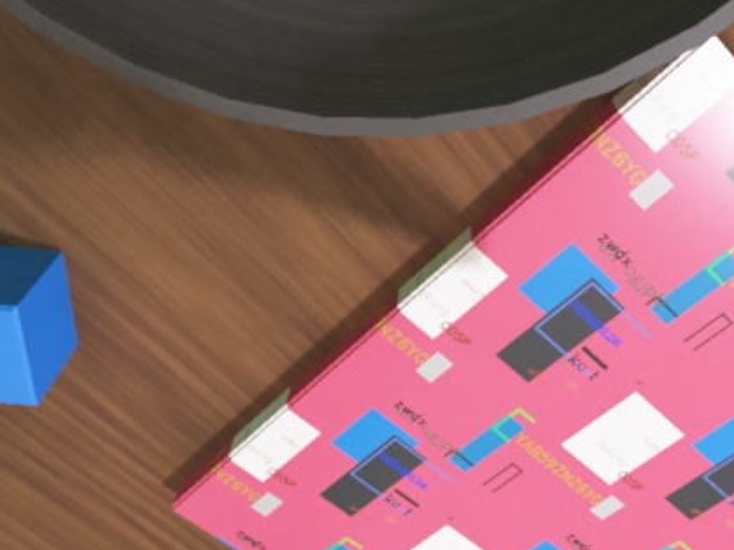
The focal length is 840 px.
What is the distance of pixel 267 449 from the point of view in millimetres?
227

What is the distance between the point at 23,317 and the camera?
7.58 inches

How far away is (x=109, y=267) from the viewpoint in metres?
0.214

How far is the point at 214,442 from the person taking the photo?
0.786 ft

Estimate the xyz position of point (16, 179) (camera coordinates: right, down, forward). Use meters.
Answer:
(-0.082, -0.022, 0.204)

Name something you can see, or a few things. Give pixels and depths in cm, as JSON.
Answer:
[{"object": "book", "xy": [596, 391], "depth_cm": 20.9}]

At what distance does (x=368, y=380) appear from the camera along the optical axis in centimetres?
21.3

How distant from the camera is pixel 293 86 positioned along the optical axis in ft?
0.456

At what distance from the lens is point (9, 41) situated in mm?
188

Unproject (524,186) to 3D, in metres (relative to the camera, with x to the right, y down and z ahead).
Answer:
(0.035, -0.020, 0.189)

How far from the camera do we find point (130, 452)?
9.60 inches
